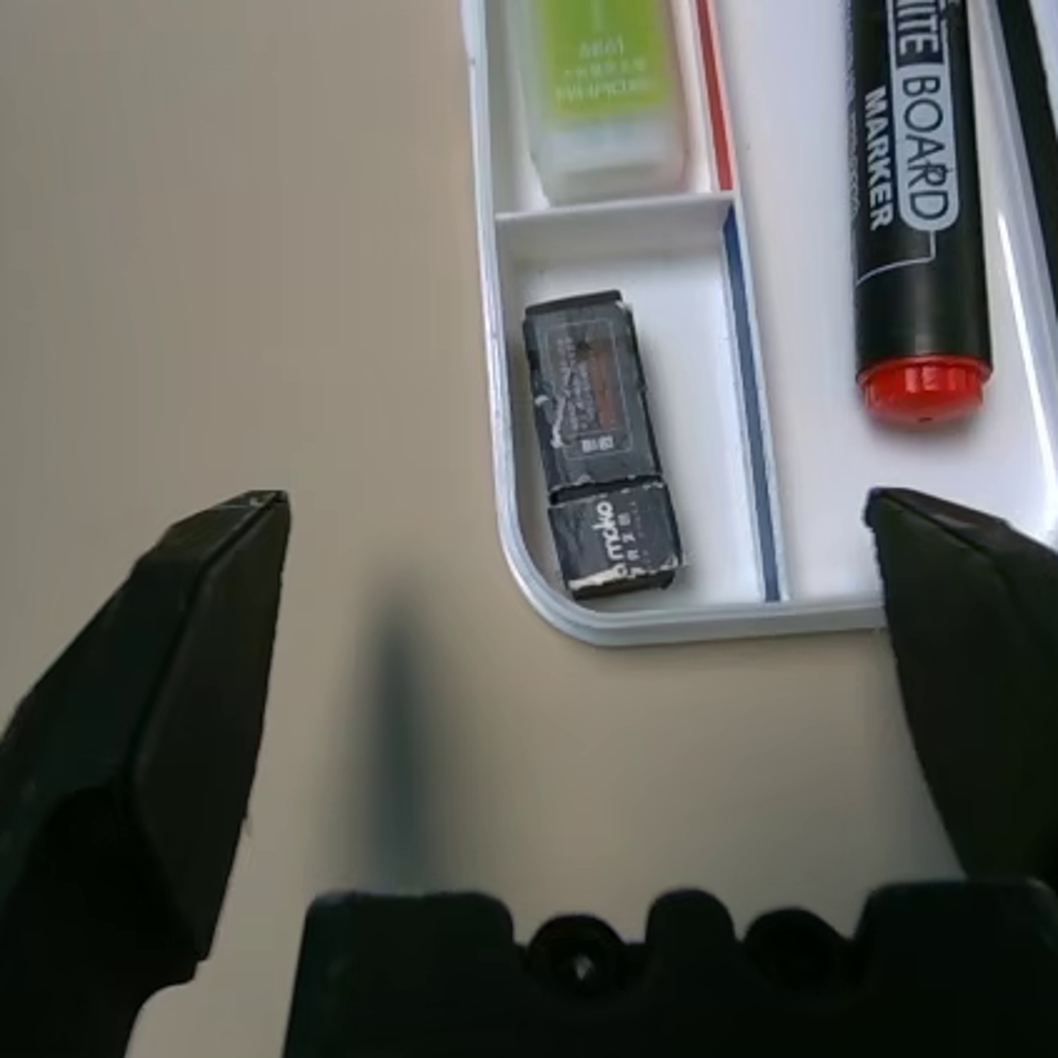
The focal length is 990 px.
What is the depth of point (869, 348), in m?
0.139
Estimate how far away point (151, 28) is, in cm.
17.6
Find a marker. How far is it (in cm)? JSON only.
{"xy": [924, 343], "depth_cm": 13.5}
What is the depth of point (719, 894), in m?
0.136
